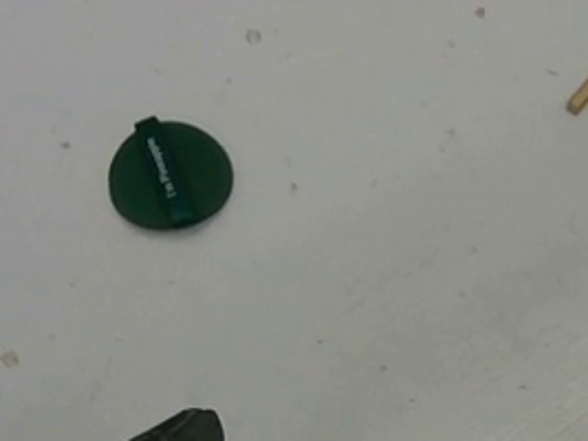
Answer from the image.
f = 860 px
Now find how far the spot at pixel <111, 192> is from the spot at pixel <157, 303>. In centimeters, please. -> approximately 5.4 cm
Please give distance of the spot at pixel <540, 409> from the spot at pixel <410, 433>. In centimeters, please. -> approximately 5.3 cm
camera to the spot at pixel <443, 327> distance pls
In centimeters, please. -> approximately 34.7 cm
